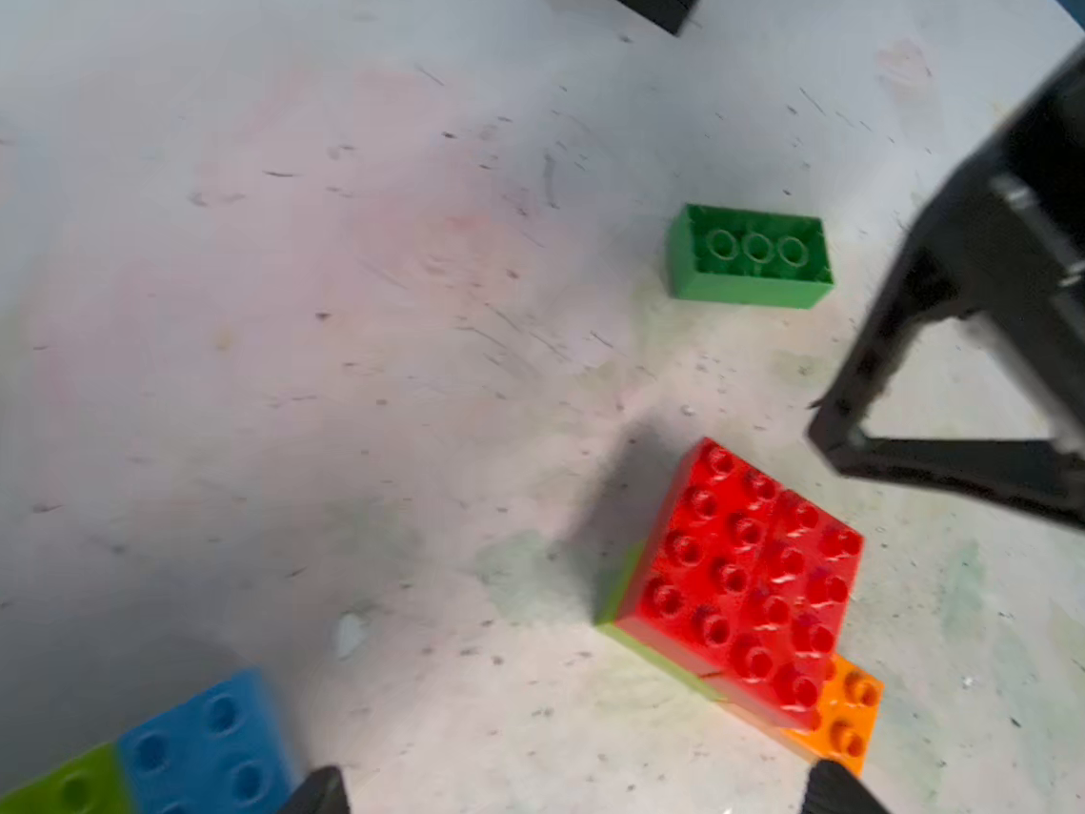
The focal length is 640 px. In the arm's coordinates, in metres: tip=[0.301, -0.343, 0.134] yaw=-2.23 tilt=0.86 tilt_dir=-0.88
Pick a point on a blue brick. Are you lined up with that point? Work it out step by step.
Blue brick: pixel (207, 766)
Spot straight below the gripper: (483, 718)
Error right in the image ≈ -0.070 m
Error up in the image ≈ -0.006 m
Image right, in the arm's axes = (cos(yaw), sin(yaw)) = (cos(-2.23), sin(-2.23)) = (-0.612, -0.790)
Image up, in the arm's axes = (-sin(yaw), cos(yaw)) = (0.790, -0.612)
Move = error right · image right + error up · image up = -0.070 · (-0.612, -0.790) + (-0.006) · (0.790, -0.612) = (0.038, 0.059) m
Target = tip + move = (0.301, -0.343) + (0.038, 0.059) = (0.339, -0.284) m
Length of the move = √(0.038² + 0.059²) = 0.070 m
Lined up (within 0.02 m)? 0.070 ≥ 0.02, so no
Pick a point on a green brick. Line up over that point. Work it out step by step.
Green brick: pixel (740, 258)
Spot straight below the gripper: (483, 718)
Error right in the image ≈ 0.094 m
Error up in the image ≈ 0.160 m
Image right, in the arm's axes = (cos(yaw), sin(yaw)) = (cos(-2.23), sin(-2.23)) = (-0.612, -0.790)
Image up, in the arm's axes = (-sin(yaw), cos(yaw)) = (0.790, -0.612)
Move = error right · image right + error up · image up = 0.094 · (-0.612, -0.790) + 0.160 · (0.790, -0.612) = (0.069, -0.172) m
Target = tip + move = (0.301, -0.343) + (0.069, -0.172) = (0.370, -0.515) m
Length of the move = √(0.069² + (-0.172)²) = 0.185 m
Lined up to begin with (within 0.02 m)? 0.185 ≥ 0.02, so no
